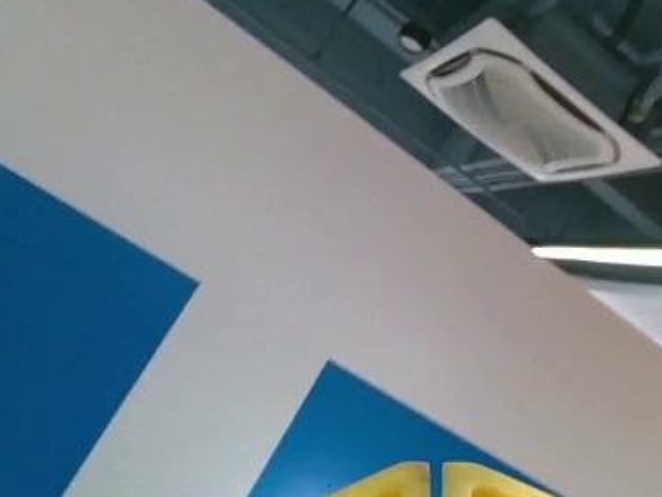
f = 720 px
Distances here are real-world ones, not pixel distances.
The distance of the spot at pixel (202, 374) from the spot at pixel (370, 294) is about 150 mm.
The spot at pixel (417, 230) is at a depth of 628 mm.
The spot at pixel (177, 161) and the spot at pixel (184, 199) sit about 30 mm from each other.
